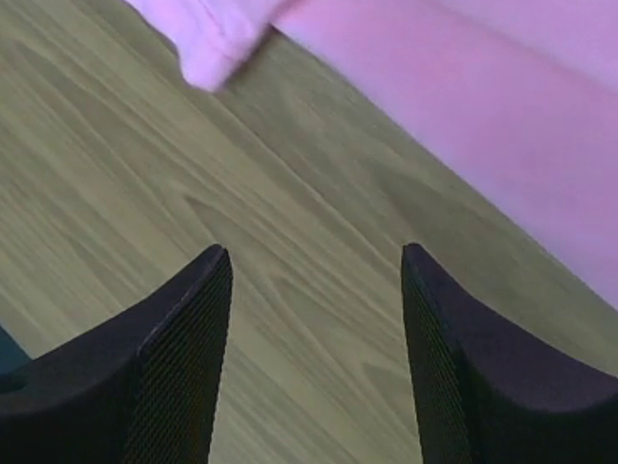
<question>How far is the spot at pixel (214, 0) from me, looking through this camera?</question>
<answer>Roughly 19.5 cm from the viewpoint.</answer>
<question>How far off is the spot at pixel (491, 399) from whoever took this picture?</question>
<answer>Roughly 6.8 cm from the viewpoint.</answer>
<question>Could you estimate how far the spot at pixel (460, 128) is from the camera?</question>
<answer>About 17.4 cm from the camera.</answer>
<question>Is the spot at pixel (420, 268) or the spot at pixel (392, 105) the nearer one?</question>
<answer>The spot at pixel (420, 268) is closer to the camera.</answer>
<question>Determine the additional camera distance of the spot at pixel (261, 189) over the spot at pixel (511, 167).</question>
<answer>By about 5.2 cm.</answer>
